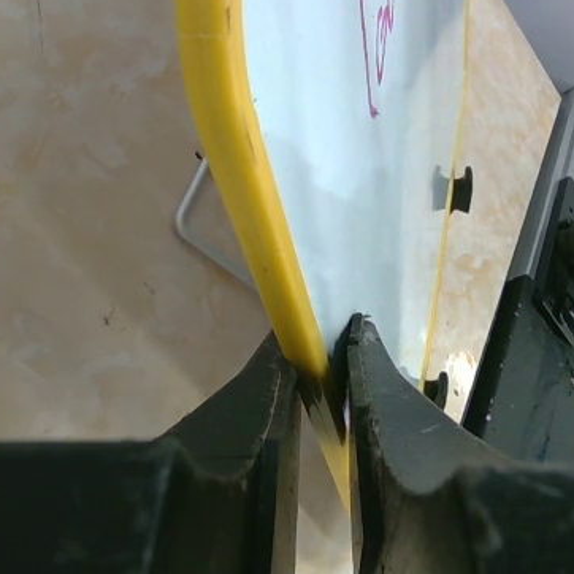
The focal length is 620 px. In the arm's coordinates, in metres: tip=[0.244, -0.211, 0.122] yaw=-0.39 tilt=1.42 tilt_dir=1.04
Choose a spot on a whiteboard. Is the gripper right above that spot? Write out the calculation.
Whiteboard: at (354, 57)
Spot straight below the gripper: (115, 419)
Offset right in the picture ≈ -0.030 m (measured in the arm's xy plane; from this camera angle, the point appears right of the landing spot)
Offset up in the picture ≈ 0.039 m
Picture right, in the arm's axes = (cos(yaw), sin(yaw)) = (cos(-0.39), sin(-0.39)) = (0.925, -0.380)
Picture up, in the arm's axes = (-sin(yaw), cos(yaw)) = (0.380, 0.925)
Move = offset right · picture right + offset up · picture up = -0.030 · (0.925, -0.380) + 0.039 · (0.380, 0.925) = (-0.013, 0.047) m
Target = tip + move = (0.244, -0.211) + (-0.013, 0.047) = (0.231, -0.164) m
Length of the move = √((-0.013)² + 0.047²) = 0.049 m
Lined up (within 0.02 m)? 0.049 ≥ 0.02, so no
